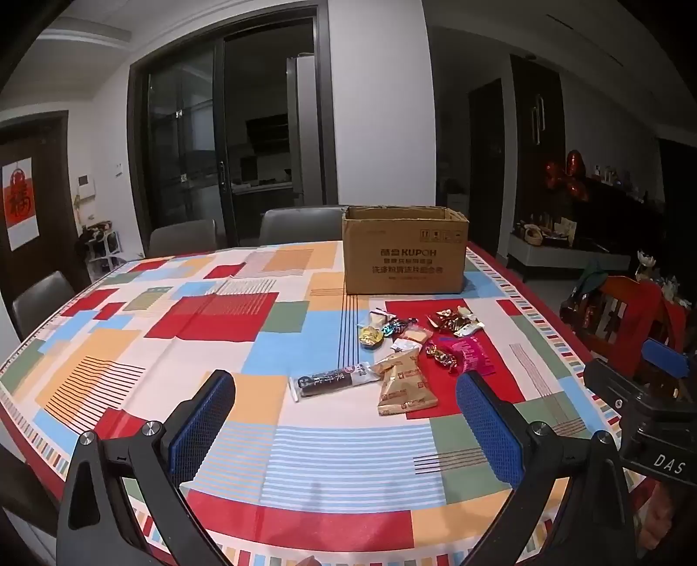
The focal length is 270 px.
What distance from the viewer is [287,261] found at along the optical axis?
2.365ft

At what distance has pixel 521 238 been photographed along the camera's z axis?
208.0 cm

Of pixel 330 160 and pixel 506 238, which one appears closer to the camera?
pixel 330 160

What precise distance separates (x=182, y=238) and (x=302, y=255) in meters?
0.57

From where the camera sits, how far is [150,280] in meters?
0.69

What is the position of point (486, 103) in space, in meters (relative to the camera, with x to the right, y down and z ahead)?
(1.676, -2.279, 2.229)

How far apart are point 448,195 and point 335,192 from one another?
97.11 inches

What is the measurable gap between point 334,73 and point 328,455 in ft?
5.63

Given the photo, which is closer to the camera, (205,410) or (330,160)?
(205,410)

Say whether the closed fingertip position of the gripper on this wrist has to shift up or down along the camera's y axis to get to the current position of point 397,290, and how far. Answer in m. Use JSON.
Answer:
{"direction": "up", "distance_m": 0.046}

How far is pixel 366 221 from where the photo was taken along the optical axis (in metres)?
0.45

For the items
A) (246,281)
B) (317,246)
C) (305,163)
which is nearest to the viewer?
(246,281)

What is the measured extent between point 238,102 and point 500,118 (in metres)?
3.36

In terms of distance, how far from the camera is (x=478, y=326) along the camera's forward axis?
1.300 feet

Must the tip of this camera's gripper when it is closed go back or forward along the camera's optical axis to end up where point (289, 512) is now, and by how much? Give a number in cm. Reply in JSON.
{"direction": "forward", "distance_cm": 4.5}

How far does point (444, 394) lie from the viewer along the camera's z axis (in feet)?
0.96

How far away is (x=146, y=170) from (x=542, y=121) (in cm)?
350.3

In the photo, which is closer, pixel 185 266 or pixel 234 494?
pixel 234 494

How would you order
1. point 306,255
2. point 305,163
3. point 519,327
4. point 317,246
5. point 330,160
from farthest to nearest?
1. point 305,163
2. point 330,160
3. point 317,246
4. point 306,255
5. point 519,327

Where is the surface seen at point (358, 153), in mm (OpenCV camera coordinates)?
(75, -823, 1395)

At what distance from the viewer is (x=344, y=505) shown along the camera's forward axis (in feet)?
0.60

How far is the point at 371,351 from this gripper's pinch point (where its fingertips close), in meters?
0.25

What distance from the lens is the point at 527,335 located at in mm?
373

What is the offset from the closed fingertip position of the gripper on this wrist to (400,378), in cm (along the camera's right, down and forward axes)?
(6.2, 5.6, 15.3)

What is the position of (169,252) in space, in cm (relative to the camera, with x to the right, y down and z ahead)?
(-72.7, -18.0, 92.5)

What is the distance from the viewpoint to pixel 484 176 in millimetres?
2754

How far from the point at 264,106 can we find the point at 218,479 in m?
3.98
